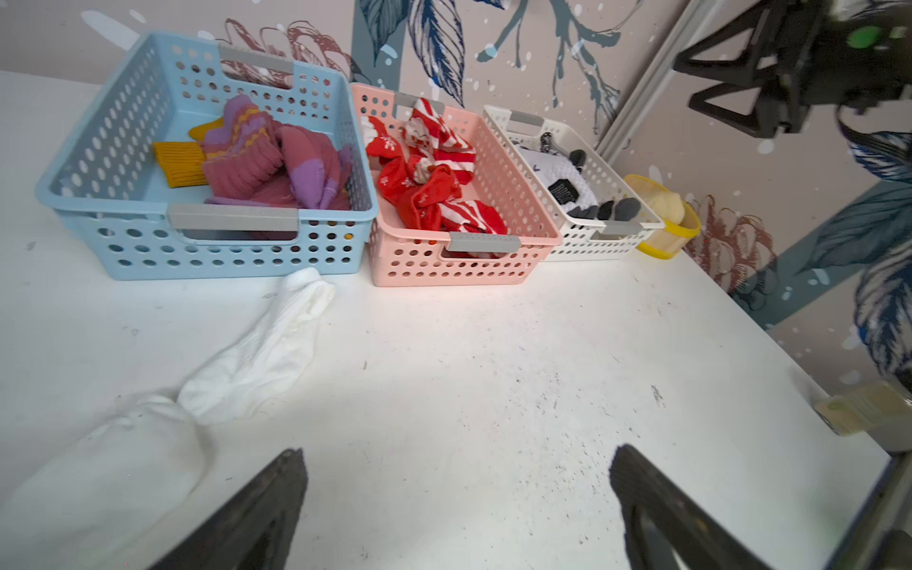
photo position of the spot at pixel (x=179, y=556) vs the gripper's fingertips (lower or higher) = lower
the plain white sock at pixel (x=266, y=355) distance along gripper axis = 5.0 inches
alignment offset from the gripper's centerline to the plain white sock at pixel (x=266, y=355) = left 5.5 inches and down 2.7 inches
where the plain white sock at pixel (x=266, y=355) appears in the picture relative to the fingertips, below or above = above
